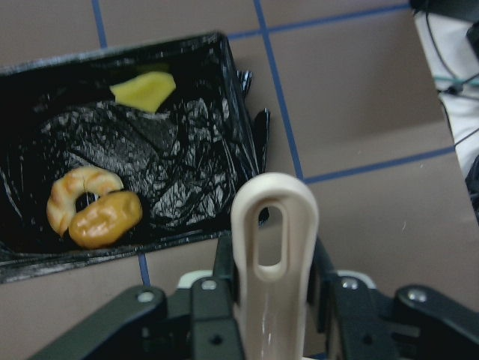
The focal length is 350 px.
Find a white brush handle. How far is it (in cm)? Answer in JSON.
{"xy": [272, 314], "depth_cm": 15.1}
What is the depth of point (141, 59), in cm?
45.1
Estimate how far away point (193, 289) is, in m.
0.106
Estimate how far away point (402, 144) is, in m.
0.506
